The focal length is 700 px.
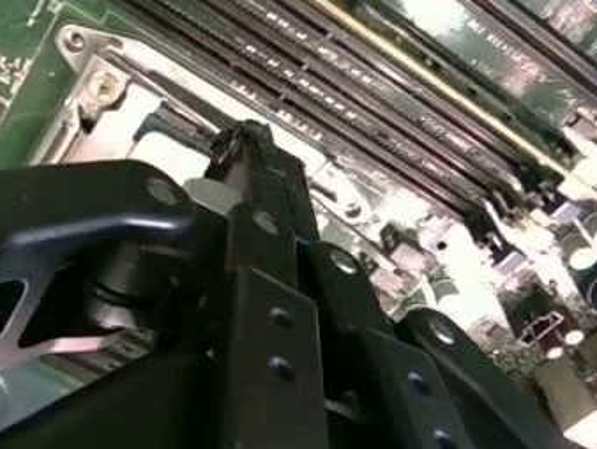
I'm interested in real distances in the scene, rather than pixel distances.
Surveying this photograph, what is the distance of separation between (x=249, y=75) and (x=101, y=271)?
9.5 cm

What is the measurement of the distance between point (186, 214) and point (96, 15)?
9.0cm

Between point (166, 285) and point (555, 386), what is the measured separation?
0.182 m

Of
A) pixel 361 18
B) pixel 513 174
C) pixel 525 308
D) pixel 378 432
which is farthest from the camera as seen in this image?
pixel 525 308

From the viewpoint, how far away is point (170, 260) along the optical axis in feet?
0.363

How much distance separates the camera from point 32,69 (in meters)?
0.184

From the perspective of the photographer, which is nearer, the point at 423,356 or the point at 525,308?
the point at 423,356

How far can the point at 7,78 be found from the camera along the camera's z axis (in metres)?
0.184

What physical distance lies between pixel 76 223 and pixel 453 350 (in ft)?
0.214

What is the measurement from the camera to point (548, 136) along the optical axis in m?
0.204

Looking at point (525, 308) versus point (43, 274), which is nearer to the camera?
point (43, 274)

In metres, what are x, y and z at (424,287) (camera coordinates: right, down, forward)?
(0.041, 0.021, 0.237)

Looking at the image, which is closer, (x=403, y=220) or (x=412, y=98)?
(x=412, y=98)

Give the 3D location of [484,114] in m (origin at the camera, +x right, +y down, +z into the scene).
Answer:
(0.050, -0.030, 0.199)

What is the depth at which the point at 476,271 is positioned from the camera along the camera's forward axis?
235 millimetres

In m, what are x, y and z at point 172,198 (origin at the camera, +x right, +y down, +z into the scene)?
(-0.021, -0.004, 0.115)

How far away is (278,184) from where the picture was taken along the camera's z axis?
14.3cm

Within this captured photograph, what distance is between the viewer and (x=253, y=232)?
0.387ft

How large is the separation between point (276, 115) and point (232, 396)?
0.422 feet

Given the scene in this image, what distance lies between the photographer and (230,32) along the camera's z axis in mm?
180

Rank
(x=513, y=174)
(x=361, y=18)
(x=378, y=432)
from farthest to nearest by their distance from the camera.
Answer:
1. (x=513, y=174)
2. (x=361, y=18)
3. (x=378, y=432)

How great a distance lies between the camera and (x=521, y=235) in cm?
20.7
